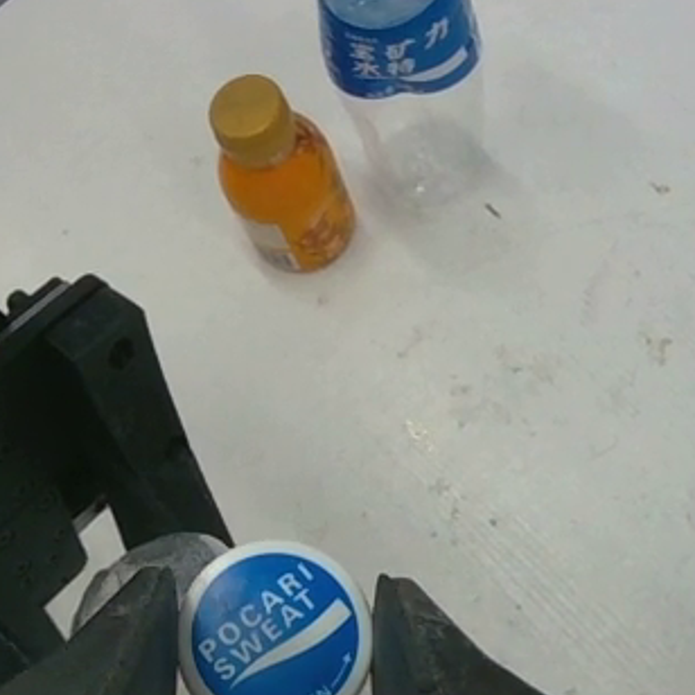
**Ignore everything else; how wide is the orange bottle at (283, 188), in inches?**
2.3

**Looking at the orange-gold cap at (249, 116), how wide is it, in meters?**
0.039

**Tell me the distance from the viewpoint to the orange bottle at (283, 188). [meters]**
0.515

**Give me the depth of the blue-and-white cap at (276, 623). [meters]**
0.136

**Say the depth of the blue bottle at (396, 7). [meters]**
0.424

